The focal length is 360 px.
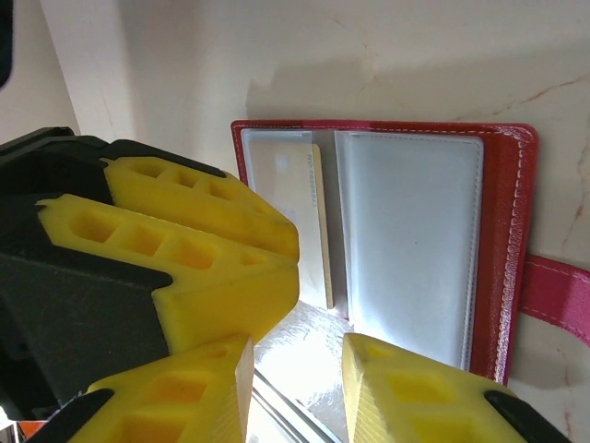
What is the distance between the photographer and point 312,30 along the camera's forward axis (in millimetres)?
151

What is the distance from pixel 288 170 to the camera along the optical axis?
0.582 ft

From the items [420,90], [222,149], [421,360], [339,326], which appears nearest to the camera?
[421,360]

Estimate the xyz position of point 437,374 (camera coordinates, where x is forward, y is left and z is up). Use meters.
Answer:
(0.069, -0.028, -0.029)

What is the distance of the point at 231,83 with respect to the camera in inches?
8.27

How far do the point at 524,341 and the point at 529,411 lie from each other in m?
0.08

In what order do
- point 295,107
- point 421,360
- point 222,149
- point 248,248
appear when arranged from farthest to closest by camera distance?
1. point 222,149
2. point 295,107
3. point 248,248
4. point 421,360

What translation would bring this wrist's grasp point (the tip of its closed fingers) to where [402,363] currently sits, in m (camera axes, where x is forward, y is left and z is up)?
(-0.021, -0.021, 0.005)

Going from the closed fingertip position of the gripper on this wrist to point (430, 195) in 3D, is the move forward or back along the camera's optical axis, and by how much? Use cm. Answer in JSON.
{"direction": "forward", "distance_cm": 3.1}

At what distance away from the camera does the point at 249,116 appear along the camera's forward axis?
0.681 ft

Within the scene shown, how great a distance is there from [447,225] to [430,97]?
0.04 m

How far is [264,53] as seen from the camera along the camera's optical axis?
0.590 feet

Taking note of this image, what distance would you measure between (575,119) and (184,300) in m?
0.11

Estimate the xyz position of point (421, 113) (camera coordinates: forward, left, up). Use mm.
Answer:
(125, -45, 37)

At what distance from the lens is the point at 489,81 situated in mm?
106

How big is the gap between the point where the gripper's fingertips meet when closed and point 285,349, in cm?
18.2

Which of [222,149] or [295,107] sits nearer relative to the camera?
[295,107]

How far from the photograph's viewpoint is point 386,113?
136 millimetres

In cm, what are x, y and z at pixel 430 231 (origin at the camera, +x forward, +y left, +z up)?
(12.9, -4.9, -0.3)

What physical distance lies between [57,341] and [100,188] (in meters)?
0.05

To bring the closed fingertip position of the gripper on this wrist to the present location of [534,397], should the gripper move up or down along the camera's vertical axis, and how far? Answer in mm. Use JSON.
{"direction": "down", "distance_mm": 28}

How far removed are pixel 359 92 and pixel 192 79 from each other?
148 mm

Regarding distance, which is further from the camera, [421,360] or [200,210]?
[200,210]

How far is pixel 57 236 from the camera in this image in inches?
3.11

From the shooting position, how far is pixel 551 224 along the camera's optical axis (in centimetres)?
10.4

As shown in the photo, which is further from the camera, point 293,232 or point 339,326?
point 339,326
